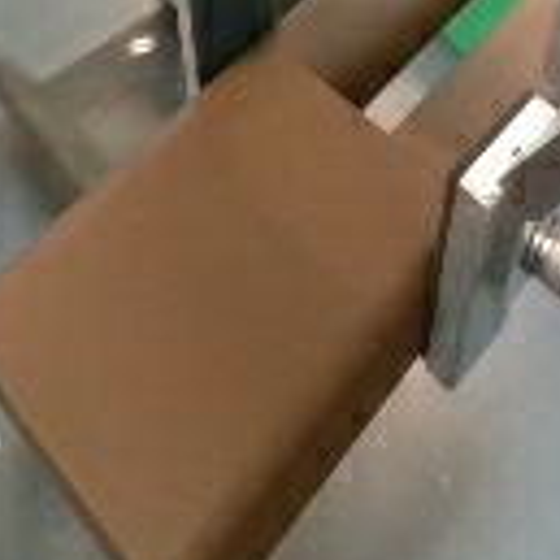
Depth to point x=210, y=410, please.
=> Around 11.0 cm.
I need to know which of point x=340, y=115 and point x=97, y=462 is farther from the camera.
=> Point x=340, y=115.
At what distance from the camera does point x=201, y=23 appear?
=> Around 15.2 cm.
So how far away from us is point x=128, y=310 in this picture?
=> Around 12.1 cm.
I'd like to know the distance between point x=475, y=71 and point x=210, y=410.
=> Around 8.4 cm.
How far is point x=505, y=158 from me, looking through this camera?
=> Around 10.8 cm.
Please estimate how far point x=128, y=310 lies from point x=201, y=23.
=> Around 5.7 cm.
